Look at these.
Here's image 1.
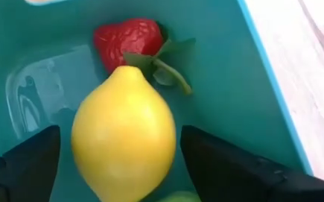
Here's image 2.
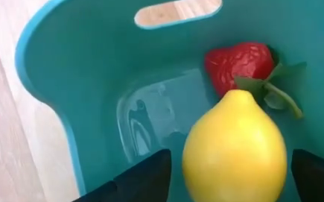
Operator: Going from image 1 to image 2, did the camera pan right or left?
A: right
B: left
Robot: B: left
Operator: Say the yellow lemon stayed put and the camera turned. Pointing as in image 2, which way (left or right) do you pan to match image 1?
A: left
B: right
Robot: B: right
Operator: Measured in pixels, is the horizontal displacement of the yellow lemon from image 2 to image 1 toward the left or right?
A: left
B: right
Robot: A: left
